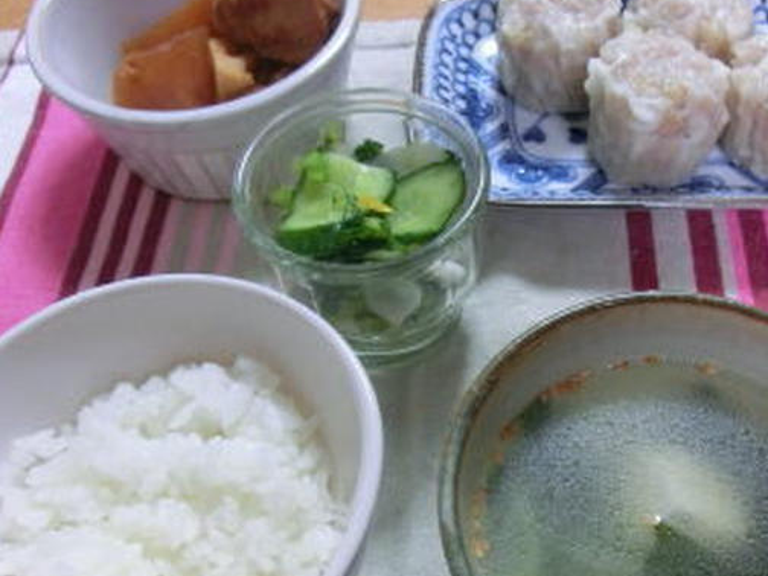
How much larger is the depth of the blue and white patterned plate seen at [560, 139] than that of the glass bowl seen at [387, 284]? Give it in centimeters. 6.8 cm.
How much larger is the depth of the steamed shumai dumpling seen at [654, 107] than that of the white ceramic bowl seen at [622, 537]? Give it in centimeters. 7.3 cm.
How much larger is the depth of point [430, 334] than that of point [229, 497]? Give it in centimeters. 5.5 cm.
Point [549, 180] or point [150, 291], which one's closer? Point [150, 291].
